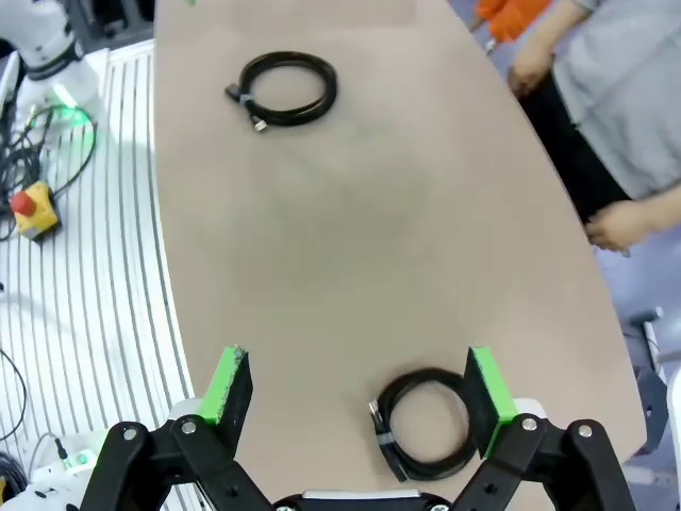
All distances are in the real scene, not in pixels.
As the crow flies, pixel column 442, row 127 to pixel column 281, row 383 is 16.9 inches.
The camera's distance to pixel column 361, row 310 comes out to 17.5 inches.
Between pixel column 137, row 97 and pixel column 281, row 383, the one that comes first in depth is pixel column 281, row 383.
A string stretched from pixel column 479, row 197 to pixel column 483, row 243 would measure 2.8 inches.
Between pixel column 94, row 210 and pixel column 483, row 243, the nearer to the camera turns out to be pixel column 483, row 243.
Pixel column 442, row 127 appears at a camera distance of 21.5 inches.
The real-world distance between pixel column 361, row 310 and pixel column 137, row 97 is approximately 25.5 inches.
